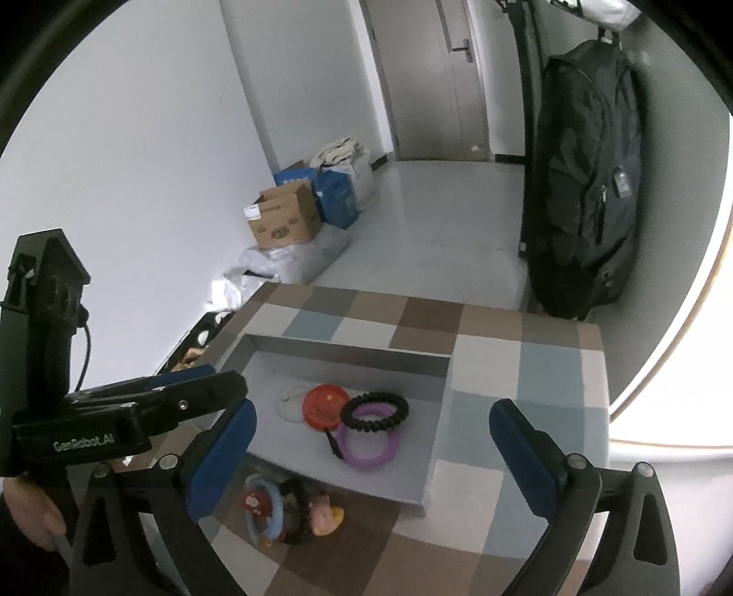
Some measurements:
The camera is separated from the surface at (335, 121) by 153.2 centimeters.
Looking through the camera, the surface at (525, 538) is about 12.5 centimeters away.
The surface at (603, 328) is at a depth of 39.1 centimeters.
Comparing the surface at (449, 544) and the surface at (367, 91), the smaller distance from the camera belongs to the surface at (449, 544).
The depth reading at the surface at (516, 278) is 92.4 centimeters.
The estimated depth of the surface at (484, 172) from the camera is 176.7 centimeters.
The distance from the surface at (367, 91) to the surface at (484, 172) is 115.7 centimeters.
